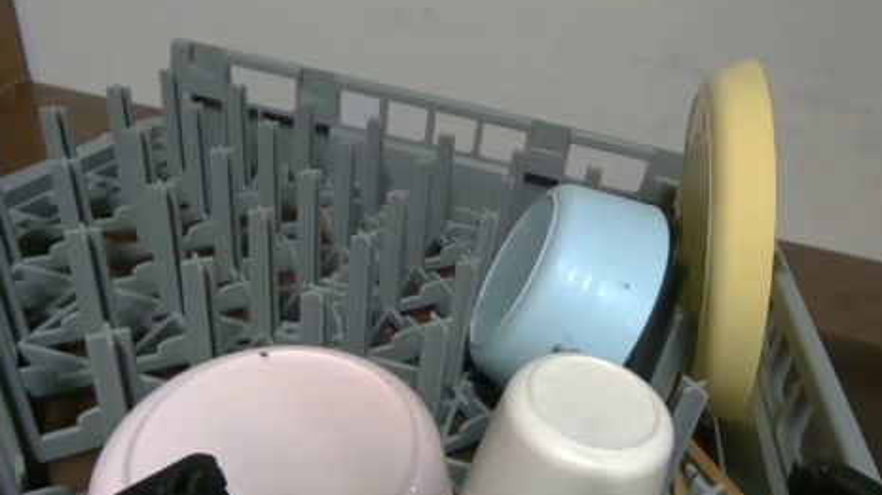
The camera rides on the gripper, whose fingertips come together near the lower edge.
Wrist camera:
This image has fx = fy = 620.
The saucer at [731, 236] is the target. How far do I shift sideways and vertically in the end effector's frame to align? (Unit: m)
The gripper should go 0.089 metres to the right and 0.020 metres down.
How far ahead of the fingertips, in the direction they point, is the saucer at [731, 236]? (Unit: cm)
Estimated 15.3 centimetres.
